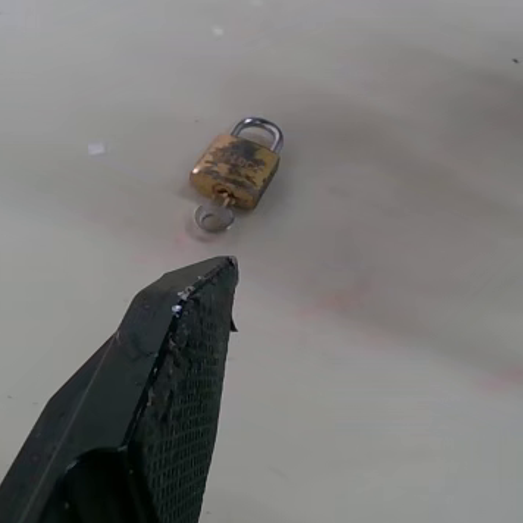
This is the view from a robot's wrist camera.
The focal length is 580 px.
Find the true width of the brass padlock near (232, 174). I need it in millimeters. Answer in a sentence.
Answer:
The breadth of the brass padlock near (232, 174) is about 23mm.
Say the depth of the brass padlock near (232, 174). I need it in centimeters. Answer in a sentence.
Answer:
Along the camera's viewing axis, the brass padlock near (232, 174) is 18.7cm out.
